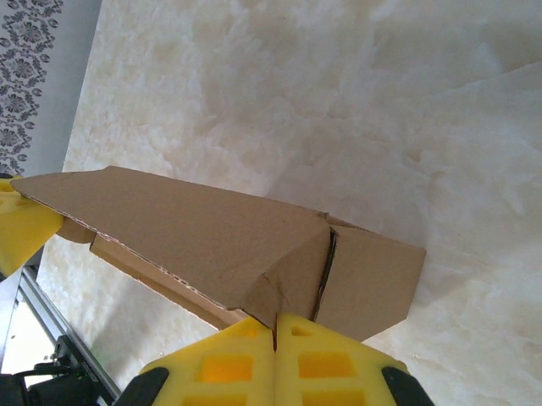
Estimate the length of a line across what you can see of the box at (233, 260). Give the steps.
Physical span ≈ 21.9 cm
Edge pixels: (63, 225), (411, 298)
Span in the image = √((411 − 63)² + (298 − 225)²) = 356 px
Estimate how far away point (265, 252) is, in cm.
9.6
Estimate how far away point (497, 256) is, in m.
0.206
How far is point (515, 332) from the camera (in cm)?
19.8
